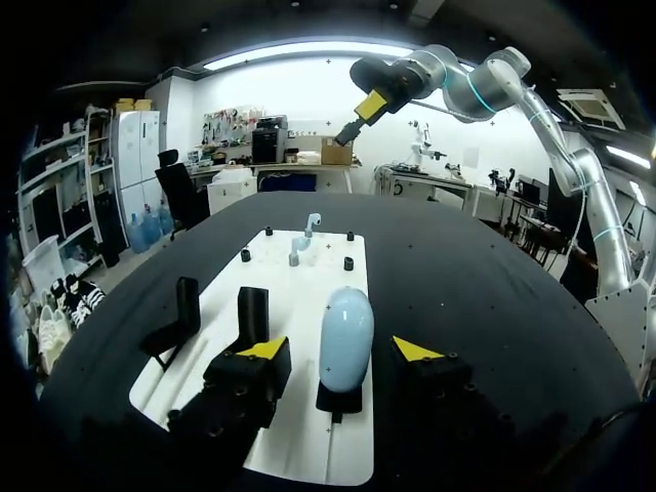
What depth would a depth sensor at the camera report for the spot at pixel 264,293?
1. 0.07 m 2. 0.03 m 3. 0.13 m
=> 3
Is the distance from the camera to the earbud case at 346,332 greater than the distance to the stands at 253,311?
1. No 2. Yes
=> 1
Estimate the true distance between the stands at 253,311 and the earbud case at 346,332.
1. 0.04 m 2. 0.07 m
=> 2
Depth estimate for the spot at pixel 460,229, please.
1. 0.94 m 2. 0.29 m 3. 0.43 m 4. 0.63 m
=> 3
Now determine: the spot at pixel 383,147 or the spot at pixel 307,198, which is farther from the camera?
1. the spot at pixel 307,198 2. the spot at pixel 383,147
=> 2
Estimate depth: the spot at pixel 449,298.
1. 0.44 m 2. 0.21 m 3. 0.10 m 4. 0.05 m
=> 2
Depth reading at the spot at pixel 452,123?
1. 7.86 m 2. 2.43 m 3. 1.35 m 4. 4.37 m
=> 2
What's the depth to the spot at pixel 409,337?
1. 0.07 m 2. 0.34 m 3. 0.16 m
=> 3
